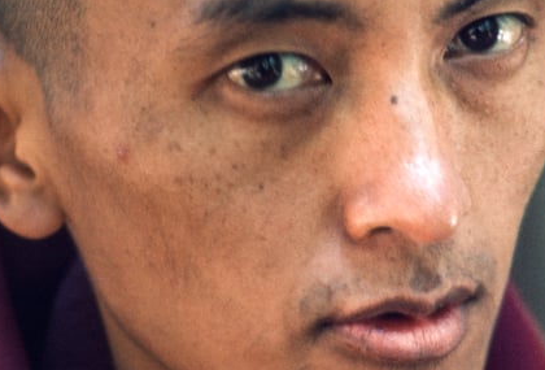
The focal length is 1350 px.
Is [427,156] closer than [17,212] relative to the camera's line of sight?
Yes

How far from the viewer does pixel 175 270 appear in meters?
1.76

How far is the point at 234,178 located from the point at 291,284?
149 mm

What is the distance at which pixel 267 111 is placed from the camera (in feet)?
5.47

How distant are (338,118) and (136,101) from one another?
259mm

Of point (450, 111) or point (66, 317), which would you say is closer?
point (450, 111)

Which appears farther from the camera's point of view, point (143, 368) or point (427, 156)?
point (143, 368)

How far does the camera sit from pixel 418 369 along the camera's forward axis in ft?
5.55

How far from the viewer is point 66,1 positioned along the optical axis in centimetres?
179

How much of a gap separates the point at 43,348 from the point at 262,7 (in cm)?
80

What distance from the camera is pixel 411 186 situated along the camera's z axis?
1.58m

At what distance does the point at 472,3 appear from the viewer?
1.68 meters

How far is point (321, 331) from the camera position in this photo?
1.67 metres

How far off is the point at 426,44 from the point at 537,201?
2.22 meters

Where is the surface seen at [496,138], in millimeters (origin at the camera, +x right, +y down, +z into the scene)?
(295, -61, 1770)

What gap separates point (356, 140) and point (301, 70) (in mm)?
115

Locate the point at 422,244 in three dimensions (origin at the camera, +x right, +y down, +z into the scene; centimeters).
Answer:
(18, 7, 162)

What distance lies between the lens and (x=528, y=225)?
380 centimetres

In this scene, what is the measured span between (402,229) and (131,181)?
37 centimetres

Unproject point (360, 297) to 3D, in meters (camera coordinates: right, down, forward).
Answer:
(0.11, 0.14, 1.63)

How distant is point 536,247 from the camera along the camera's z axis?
12.5 feet
